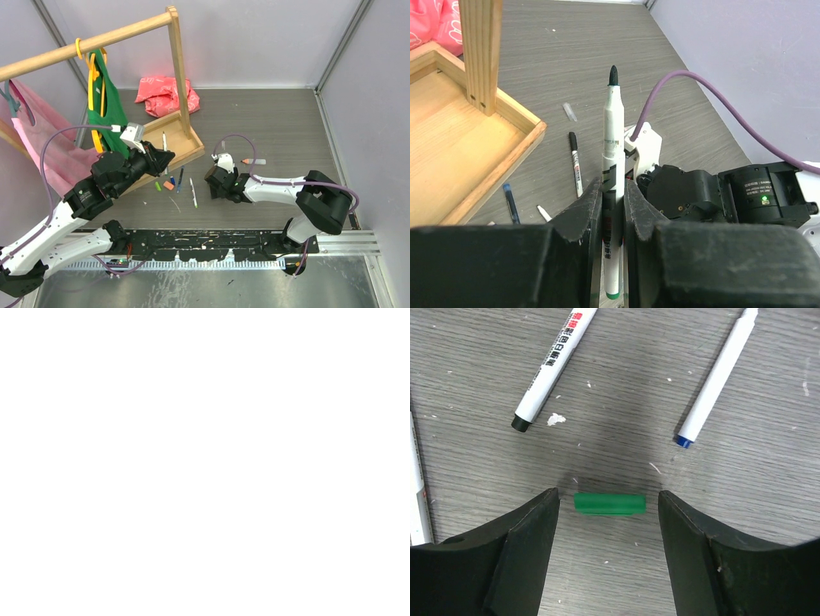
Seen from the camera, point 562,320 lies at a depth of 0.133 metres.
From the lens, the green cap at 609,503 is about 0.147 metres away.
The distance between the lens and the black-ended pen at 554,362 is 0.128 metres.
